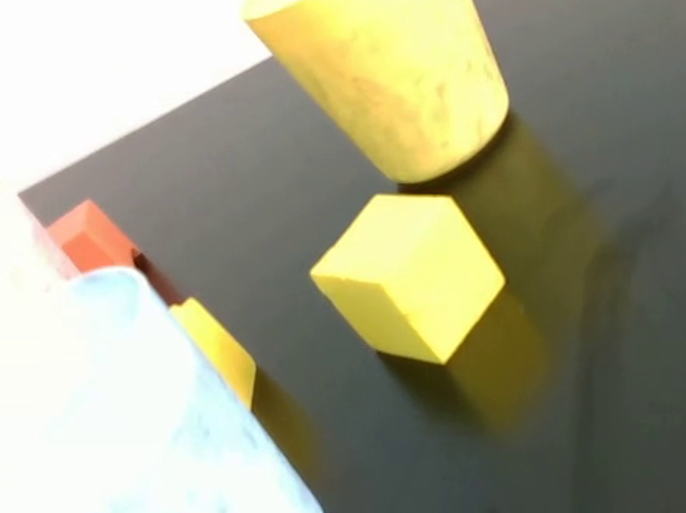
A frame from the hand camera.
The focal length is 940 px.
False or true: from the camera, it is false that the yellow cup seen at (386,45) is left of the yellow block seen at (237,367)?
True
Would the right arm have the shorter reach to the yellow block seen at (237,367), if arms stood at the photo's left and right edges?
No
